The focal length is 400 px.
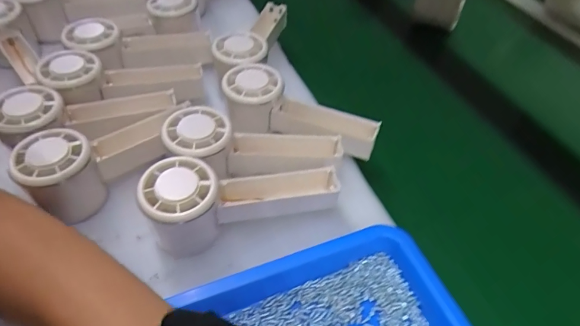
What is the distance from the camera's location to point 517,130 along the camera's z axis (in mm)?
522

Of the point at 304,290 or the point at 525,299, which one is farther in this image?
the point at 525,299

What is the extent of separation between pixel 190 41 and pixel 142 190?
0.793 ft

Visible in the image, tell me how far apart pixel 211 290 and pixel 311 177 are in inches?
4.76

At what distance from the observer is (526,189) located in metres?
0.547

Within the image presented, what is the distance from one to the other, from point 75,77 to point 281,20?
0.245 m

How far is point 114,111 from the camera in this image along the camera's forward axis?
0.367m

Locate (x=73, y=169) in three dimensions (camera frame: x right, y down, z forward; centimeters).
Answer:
(-16.2, 0.5, 30.1)

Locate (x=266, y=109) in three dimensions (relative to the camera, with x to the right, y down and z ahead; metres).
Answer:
(-0.022, -0.049, 0.372)

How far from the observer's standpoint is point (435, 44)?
58.0 centimetres

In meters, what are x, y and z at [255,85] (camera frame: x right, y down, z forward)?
(-0.032, -0.072, 0.373)

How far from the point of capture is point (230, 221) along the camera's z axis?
0.324 metres

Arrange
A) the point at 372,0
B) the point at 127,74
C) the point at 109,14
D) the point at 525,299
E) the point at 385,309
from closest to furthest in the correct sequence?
1. the point at 385,309
2. the point at 127,74
3. the point at 109,14
4. the point at 525,299
5. the point at 372,0

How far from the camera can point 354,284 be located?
30.3 cm

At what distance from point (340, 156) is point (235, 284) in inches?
5.55

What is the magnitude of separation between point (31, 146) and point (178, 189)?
0.418 feet

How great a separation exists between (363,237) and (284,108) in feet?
0.479

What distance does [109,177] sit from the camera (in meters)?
0.350

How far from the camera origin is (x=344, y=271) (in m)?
0.310

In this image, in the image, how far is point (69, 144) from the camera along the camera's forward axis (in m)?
0.316

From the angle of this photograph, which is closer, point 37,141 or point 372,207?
point 37,141

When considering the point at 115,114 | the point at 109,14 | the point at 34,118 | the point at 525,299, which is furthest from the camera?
the point at 525,299
